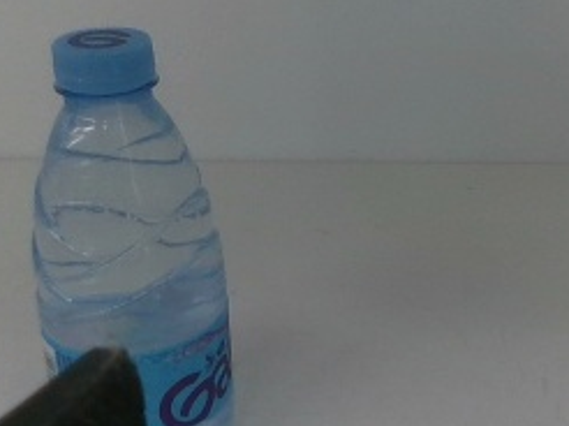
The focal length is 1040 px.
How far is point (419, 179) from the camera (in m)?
0.632
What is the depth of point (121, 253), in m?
0.344
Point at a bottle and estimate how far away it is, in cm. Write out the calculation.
Pixel: (126, 244)
Endpoints: (36, 266), (220, 247)
Size in the image = √((220 − 36)² + (266 − 247)²) = 185 px
Actual size ≈ 6.2 cm
Distance from the camera = focal length × actual size / size in the image = 1040 × 6.2 / 185 = 34.9 cm
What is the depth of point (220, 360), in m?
0.381
